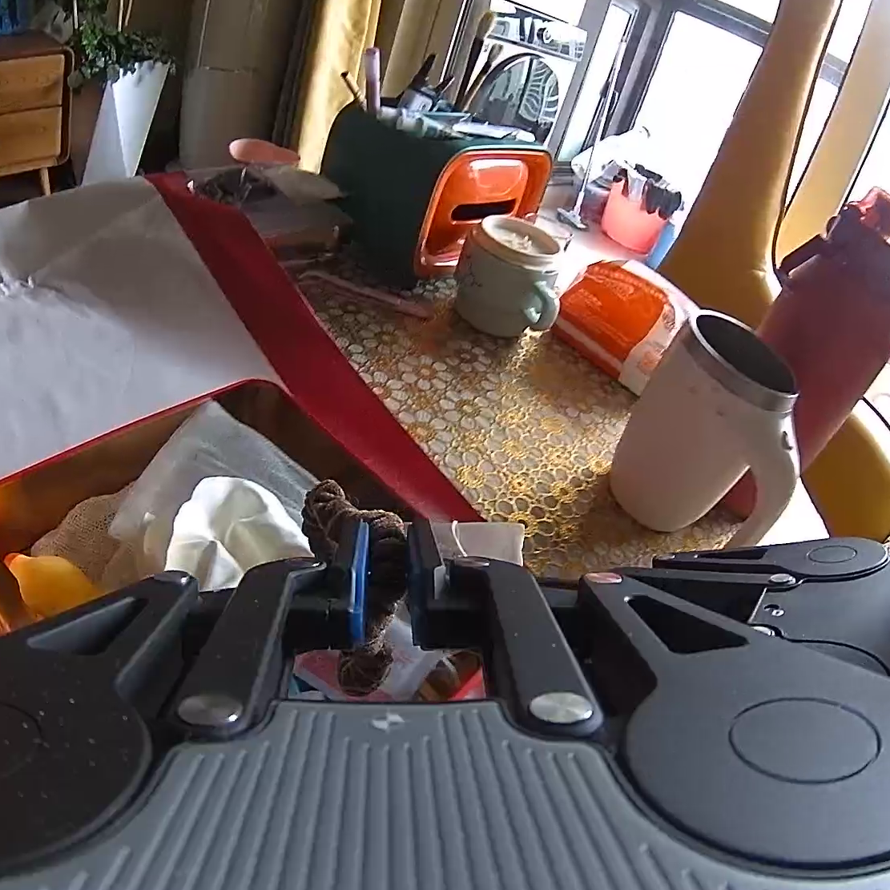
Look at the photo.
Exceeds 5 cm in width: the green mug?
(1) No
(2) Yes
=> (2) Yes
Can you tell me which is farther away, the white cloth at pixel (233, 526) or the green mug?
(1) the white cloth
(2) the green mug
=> (2) the green mug
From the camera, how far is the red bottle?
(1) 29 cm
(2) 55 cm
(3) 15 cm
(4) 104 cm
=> (1) 29 cm
